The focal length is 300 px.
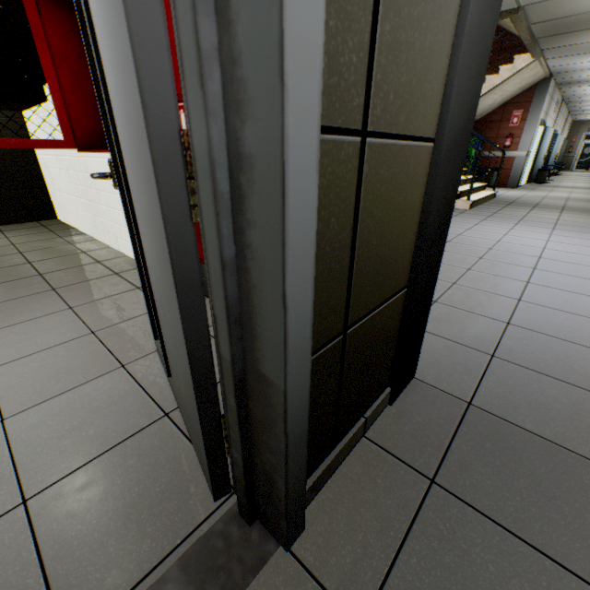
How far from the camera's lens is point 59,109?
2.32 m

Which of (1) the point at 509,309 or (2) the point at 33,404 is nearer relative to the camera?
(2) the point at 33,404

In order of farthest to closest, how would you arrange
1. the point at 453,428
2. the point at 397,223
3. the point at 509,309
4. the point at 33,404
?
the point at 509,309 > the point at 33,404 > the point at 453,428 > the point at 397,223

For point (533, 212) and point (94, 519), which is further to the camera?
point (533, 212)

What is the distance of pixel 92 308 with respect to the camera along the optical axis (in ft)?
7.32

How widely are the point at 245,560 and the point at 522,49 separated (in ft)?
45.6

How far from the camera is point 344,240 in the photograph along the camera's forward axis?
0.71m

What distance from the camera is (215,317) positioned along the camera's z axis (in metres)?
0.64

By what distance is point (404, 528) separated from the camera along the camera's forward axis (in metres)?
0.94

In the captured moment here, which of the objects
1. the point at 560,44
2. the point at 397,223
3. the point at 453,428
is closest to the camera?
the point at 397,223

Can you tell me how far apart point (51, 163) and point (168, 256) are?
530cm

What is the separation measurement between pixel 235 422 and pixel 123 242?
326 cm

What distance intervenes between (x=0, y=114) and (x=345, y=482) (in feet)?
21.2

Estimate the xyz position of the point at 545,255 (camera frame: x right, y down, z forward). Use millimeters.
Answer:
(2958, -463, 3486)

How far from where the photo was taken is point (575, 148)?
2139cm

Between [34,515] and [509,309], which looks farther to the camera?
[509,309]

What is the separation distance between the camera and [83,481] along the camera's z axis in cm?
106

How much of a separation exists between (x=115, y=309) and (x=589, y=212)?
28.5ft

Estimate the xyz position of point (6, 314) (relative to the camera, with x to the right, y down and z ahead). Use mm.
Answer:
(-2085, 143, 2135)

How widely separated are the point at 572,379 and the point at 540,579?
113cm

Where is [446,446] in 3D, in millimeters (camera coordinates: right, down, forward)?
(616, 616, 1199)

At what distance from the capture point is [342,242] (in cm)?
70

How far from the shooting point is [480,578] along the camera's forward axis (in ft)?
2.71
